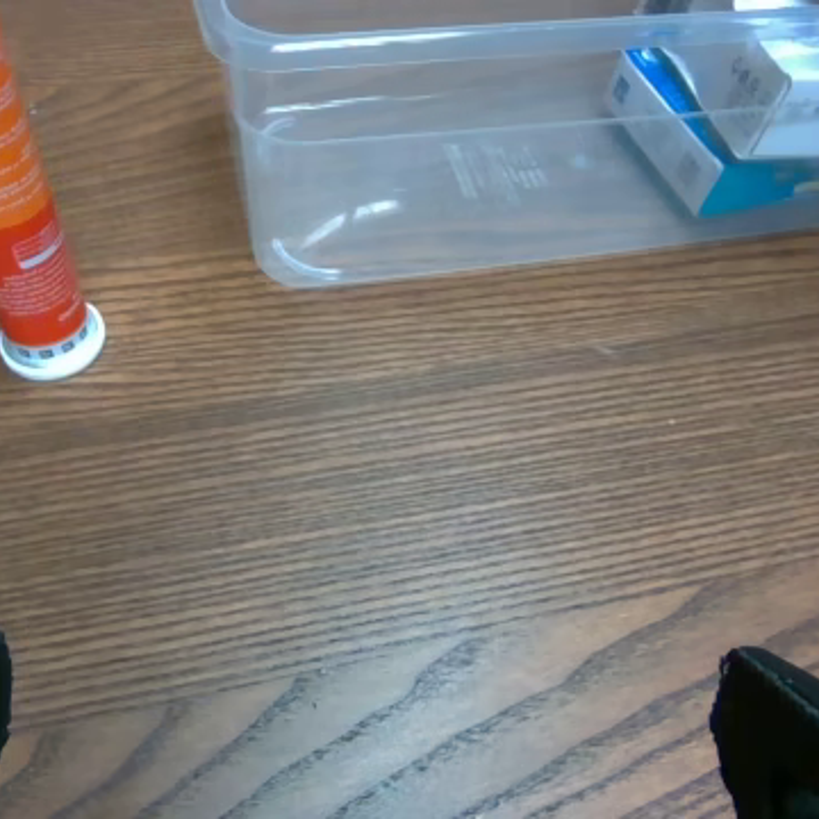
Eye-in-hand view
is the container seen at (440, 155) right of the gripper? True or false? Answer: true
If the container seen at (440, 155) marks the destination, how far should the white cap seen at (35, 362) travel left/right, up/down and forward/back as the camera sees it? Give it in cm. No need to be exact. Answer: right 13, up 6, back 1
